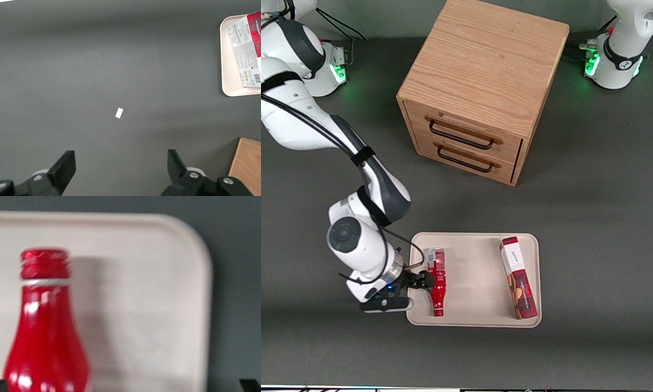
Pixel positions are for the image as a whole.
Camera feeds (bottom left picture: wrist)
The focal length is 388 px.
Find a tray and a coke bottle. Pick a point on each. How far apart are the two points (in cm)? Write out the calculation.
Tray: at (148, 314), depth ≈ 25.1 cm
Coke bottle: at (48, 385), depth ≈ 20.0 cm
Offset across the image ≈ 6.1 cm
Depth offset = 25.1 − 20.0 = 5.1 cm
Total distance = √(offset across the image² + depth offset²) = √(6.1² + 5.1²) = 8.0 cm
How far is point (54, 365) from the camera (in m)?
0.205
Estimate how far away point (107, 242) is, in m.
0.262
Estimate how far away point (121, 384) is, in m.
0.250
